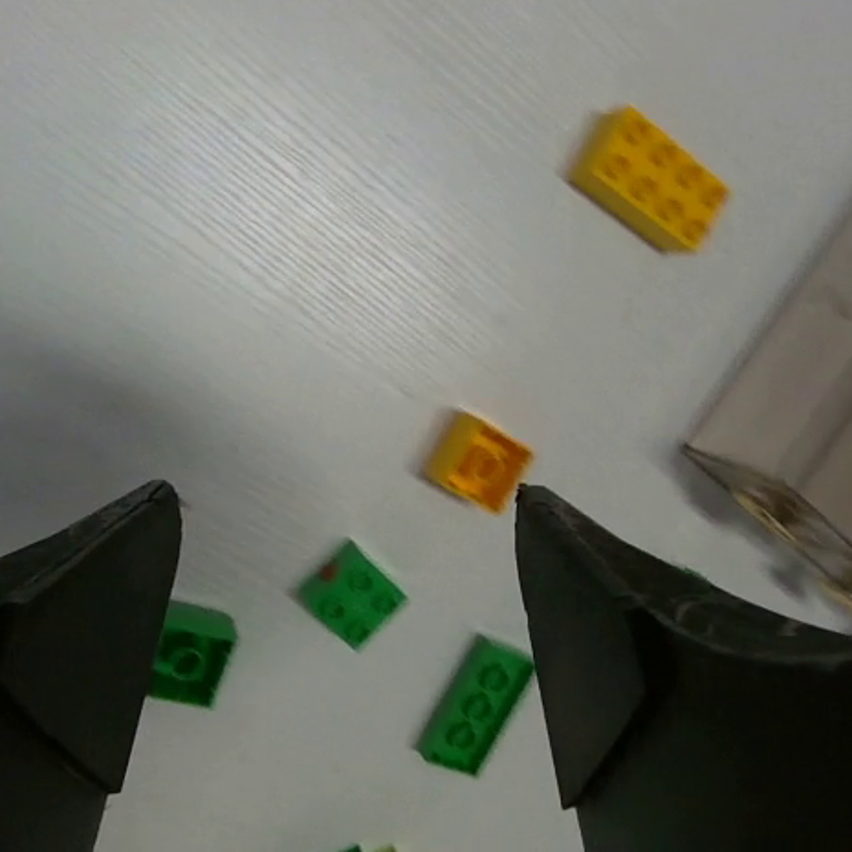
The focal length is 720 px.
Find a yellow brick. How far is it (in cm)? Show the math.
Position in the image: (634, 173)
Edge pixels: (591, 137), (710, 227)
Apparent span = √((710 − 591)² + (227 − 137)²) = 149 px
Actual span ≈ 6.5 cm
Distance = focal length × actual span ÷ apparent span = 720 × 6.5 ÷ 149 = 31.4 cm
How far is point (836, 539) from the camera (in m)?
0.314
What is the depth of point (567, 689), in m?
0.111
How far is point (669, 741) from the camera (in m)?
0.072
